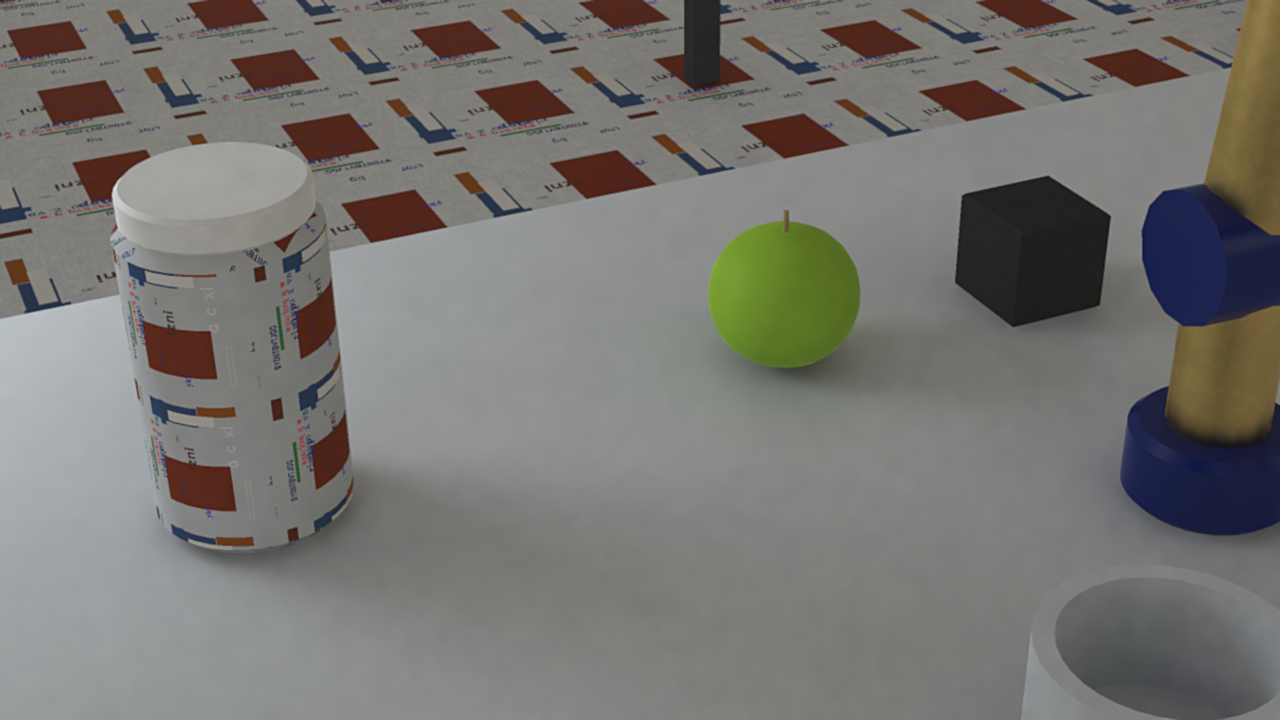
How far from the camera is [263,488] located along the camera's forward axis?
741 millimetres

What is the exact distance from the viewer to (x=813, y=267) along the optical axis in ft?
2.785

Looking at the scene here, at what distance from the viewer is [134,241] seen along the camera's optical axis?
699 mm

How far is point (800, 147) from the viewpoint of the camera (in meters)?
2.655

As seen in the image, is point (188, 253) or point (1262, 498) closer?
point (188, 253)

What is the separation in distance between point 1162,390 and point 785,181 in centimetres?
32.7

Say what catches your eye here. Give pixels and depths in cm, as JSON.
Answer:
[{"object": "cube", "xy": [1031, 250], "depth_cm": 89.7}]

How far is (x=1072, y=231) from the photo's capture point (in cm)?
90.3

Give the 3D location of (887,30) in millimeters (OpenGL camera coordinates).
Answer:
(403, 537, -3064)

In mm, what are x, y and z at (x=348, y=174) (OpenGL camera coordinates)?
(-402, 256, -2594)

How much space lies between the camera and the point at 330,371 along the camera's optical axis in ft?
2.447

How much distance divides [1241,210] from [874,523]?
192 mm

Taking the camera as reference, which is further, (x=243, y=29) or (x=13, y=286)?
(x=243, y=29)

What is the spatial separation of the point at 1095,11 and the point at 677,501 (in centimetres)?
253.7

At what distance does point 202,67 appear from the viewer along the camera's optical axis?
2958 millimetres

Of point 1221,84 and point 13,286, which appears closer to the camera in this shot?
point 1221,84

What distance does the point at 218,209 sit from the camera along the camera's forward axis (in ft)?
2.276

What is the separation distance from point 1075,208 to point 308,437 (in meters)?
0.397
